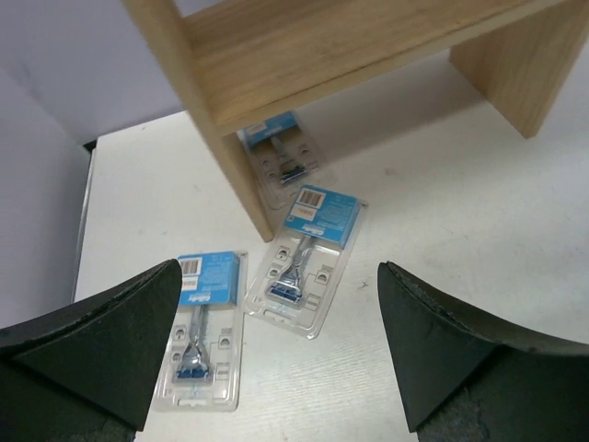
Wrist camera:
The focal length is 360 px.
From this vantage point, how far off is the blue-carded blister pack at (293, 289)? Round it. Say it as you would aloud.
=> seventeen inches
